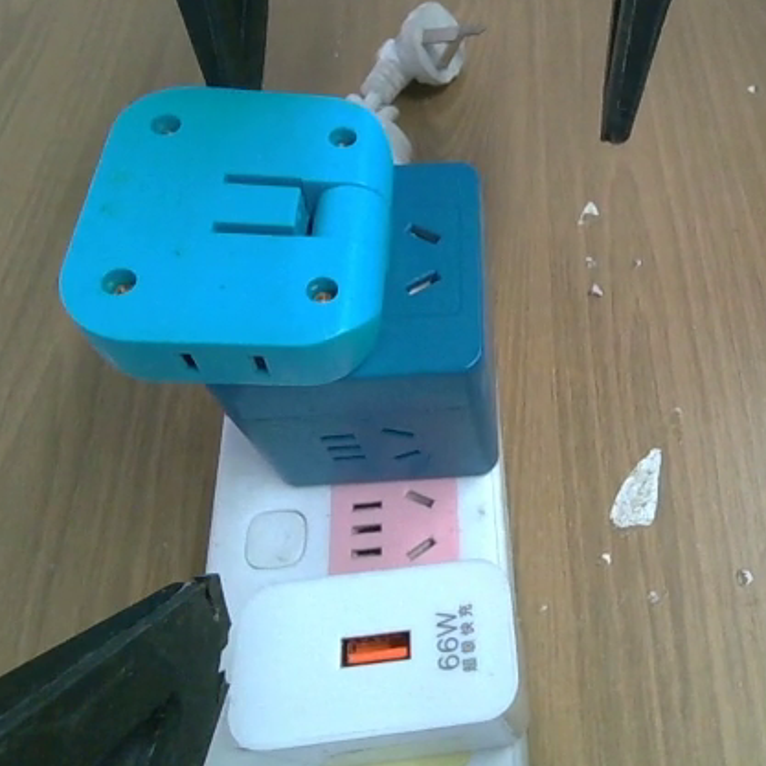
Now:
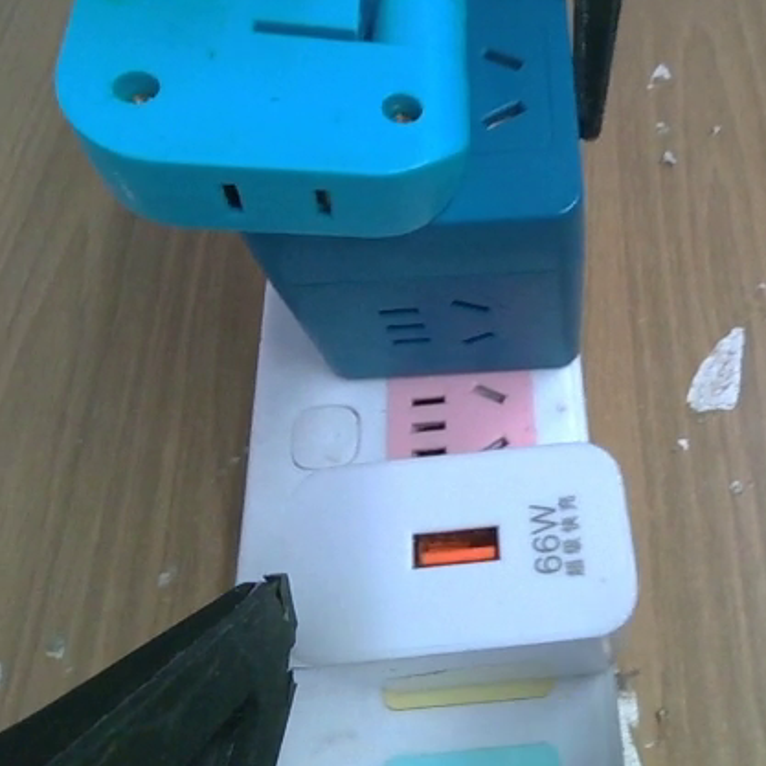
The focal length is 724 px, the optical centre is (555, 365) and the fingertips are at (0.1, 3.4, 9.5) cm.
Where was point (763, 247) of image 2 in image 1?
[678, 373]
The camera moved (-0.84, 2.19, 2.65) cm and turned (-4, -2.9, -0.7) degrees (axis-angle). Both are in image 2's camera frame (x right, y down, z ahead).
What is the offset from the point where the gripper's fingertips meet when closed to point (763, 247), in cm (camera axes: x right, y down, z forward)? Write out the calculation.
In image 1: (678, 373)
Lens distortion: small
With the camera's turn undone = (678, 373) rotated by (4, 2.9, 0.7) degrees = (717, 324)
Parallax in y = 324 - 247 = 77 px
Pixels from centre = 324 - 365 = -41 px
Depth = (focal length · move down - pixels from centre · move ahead) / parallax = (724 · 2.19 - (-41) · 2.65) / 77 = (1585.56 - (-108.65)) / 77 = 1694.21 / 77 = 22.0 cm
Right of the camera = (x - centre x) · depth / focal length = (763 - 555) · 22.0 / 724 = 6.3 cm
Down from the camera = (y - centre y) · depth / focal length = (247 - 365) · 22.0 / 724 = -3.6 cm
From the fingertips = (right, down, depth) - fingertips = (6.3, -3.6, 22.0) - (0.1, 3.4, 9.5) = (6.2, -7.0, 12.5) cm
Is that point where the fingertips would close? no
